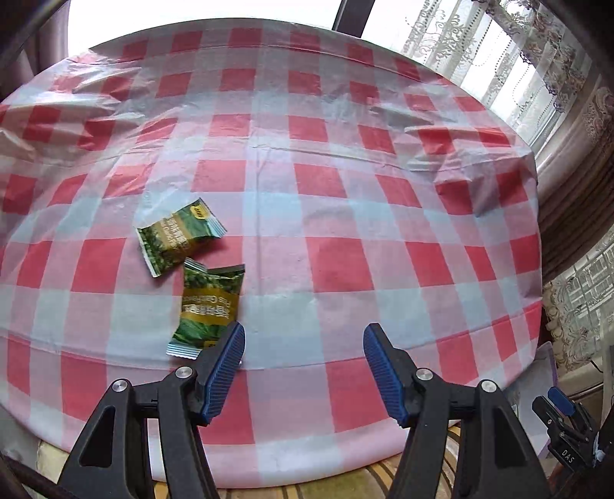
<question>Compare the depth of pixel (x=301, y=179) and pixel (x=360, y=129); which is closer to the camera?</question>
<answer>pixel (x=301, y=179)</answer>
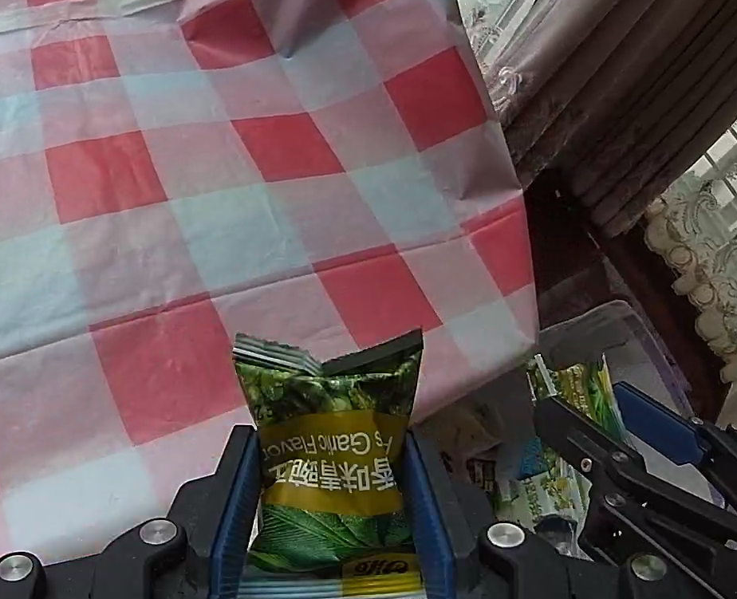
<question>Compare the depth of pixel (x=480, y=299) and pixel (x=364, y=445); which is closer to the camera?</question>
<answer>pixel (x=364, y=445)</answer>
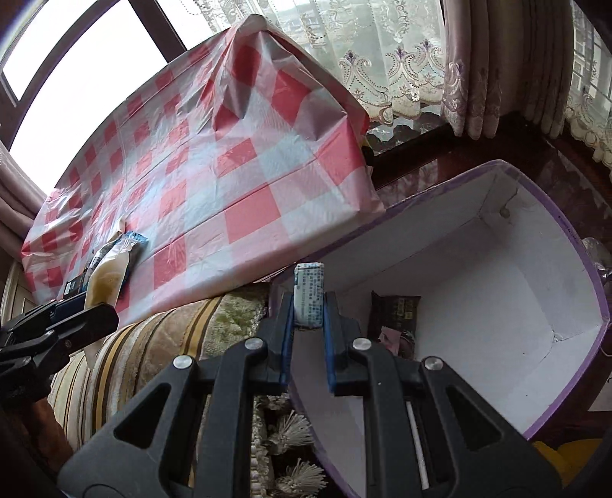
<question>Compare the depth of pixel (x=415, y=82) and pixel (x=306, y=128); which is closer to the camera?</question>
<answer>pixel (x=306, y=128)</answer>
